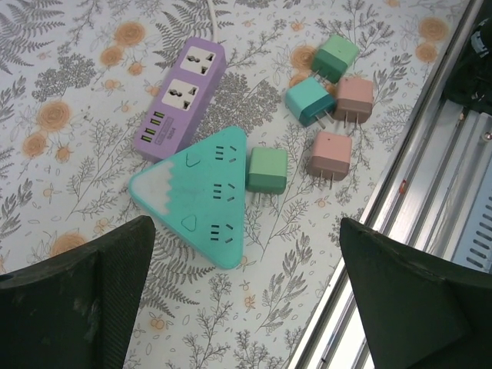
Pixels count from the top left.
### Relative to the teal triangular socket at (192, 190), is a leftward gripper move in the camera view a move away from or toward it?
toward

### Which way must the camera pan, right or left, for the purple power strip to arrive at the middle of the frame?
left

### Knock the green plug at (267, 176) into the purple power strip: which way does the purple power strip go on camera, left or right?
left

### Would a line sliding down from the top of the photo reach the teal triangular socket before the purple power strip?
no

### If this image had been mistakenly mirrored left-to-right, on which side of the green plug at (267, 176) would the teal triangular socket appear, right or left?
right

